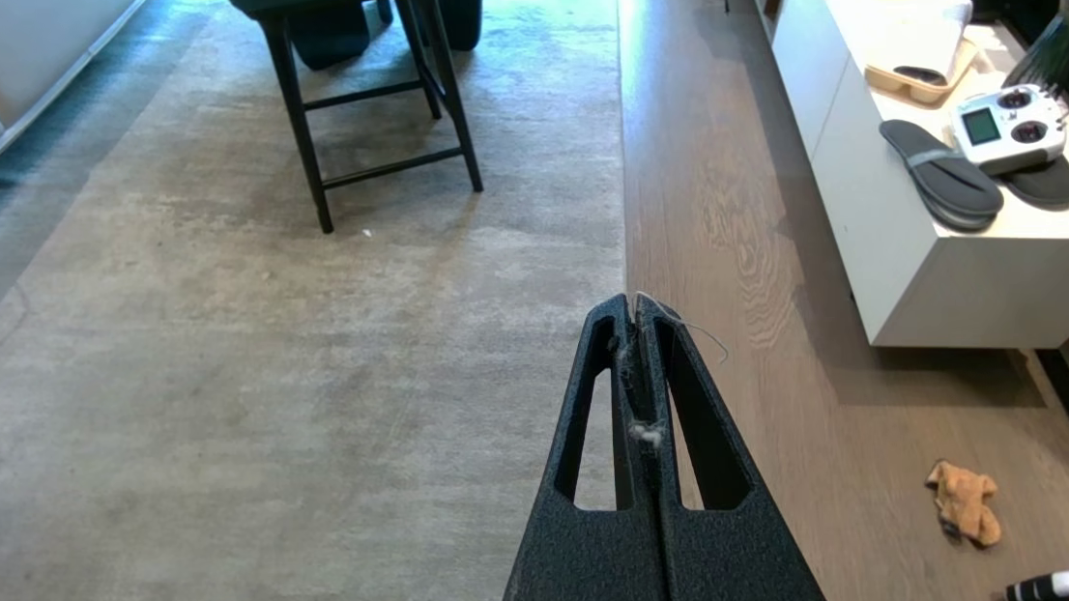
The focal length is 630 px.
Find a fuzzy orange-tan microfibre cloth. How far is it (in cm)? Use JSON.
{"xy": [966, 487], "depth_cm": 110.5}
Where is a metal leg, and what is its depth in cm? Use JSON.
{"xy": [274, 23], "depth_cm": 120.9}
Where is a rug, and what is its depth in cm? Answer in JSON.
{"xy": [261, 390], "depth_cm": 129.8}
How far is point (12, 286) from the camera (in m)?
1.472
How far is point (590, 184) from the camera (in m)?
1.701
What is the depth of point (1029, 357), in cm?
135.9
